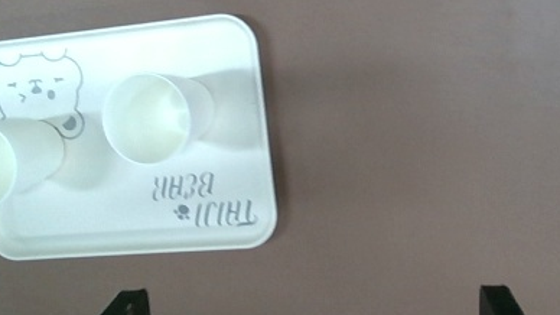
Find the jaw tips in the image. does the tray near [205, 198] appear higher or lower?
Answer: higher
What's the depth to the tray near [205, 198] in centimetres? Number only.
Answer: 53.7
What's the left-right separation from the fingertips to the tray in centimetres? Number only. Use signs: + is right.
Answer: -12.6
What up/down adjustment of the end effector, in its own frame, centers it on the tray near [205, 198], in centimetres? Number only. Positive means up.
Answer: -8.6
